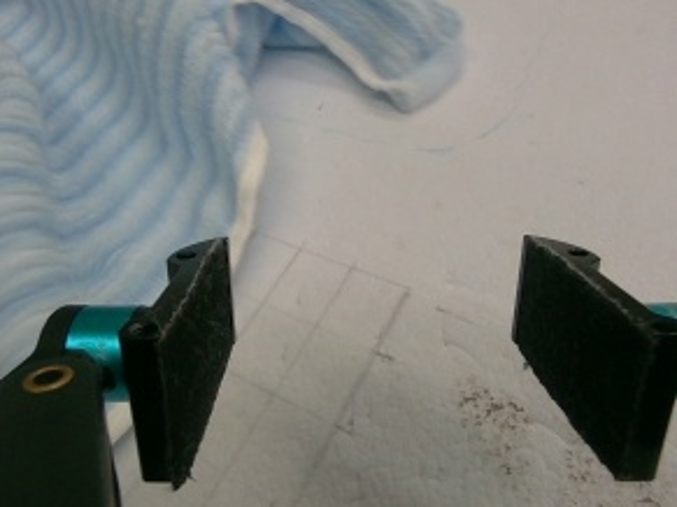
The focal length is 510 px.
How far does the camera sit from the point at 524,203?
0.174 m

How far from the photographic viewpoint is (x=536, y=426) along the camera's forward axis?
128 millimetres

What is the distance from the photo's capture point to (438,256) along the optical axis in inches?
6.44

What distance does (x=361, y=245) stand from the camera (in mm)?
170

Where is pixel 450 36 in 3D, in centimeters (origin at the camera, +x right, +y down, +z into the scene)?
(5.3, -10.3, 24.0)

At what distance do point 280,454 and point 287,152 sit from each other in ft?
0.390

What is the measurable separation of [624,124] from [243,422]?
0.174 metres

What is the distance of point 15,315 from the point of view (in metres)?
0.141

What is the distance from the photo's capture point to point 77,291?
6.27 inches

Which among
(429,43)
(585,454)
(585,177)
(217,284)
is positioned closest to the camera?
(217,284)

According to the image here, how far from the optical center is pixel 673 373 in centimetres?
6.8

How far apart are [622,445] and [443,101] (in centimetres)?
16.8

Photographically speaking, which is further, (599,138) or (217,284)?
(599,138)

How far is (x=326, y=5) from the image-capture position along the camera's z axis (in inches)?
9.04

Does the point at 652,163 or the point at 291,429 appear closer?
the point at 291,429

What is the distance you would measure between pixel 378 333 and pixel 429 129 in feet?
0.311

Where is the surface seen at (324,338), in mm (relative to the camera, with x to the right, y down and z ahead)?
(-4, 25, 150)
